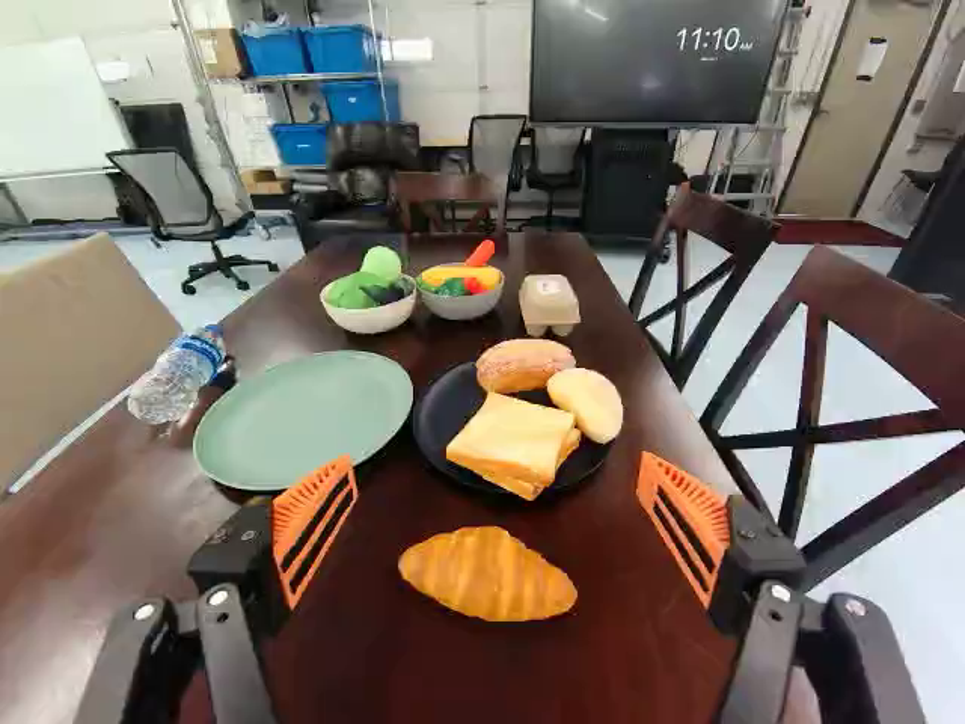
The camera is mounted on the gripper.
What's the end-to-end length of the golden-brown croissant, in cm?
=> 13.3 centimetres.
So how far away from us is the empty green plate @ (302,420) in this picture, in cm?
=> 45.0 centimetres.
i need the depth for the small carton
(Unit: cm)
=> 59.7 centimetres.
